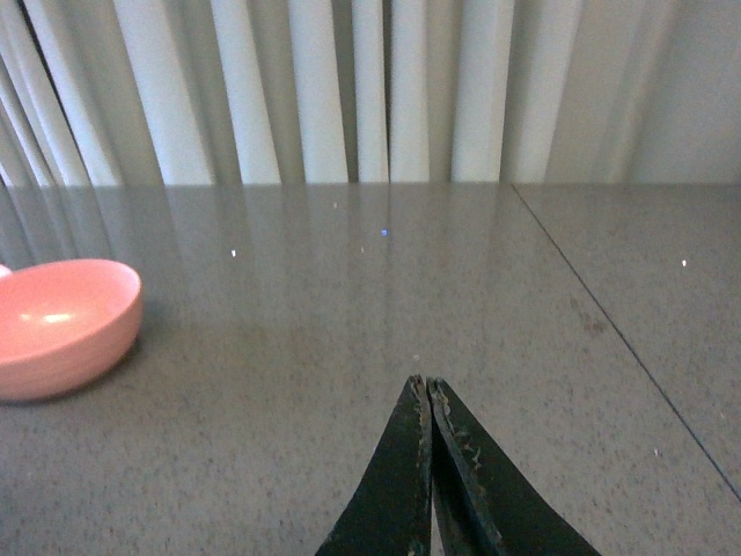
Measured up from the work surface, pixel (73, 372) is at 3.0 cm.
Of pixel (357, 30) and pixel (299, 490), pixel (357, 30) is higher.
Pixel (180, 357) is 0.0 cm above the work surface.
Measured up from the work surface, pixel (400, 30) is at 21.0 cm.
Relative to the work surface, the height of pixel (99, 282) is 3.6 cm.
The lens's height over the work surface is 22.8 cm.
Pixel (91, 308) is 1.7 cm above the work surface.
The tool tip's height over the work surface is 15.8 cm.
